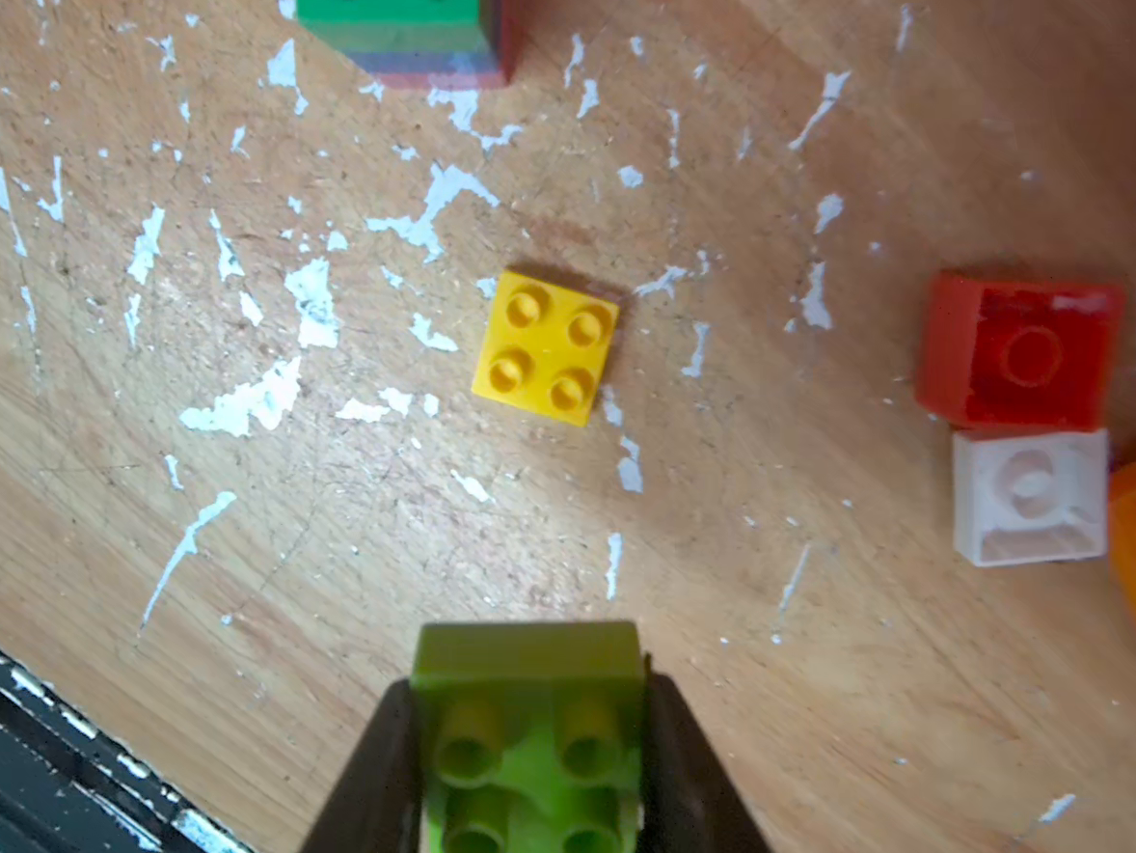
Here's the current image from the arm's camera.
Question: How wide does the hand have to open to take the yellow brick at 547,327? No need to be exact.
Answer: That'd be about 31 mm.

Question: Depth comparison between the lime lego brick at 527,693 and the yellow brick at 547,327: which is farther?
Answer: The yellow brick, it's more distant.

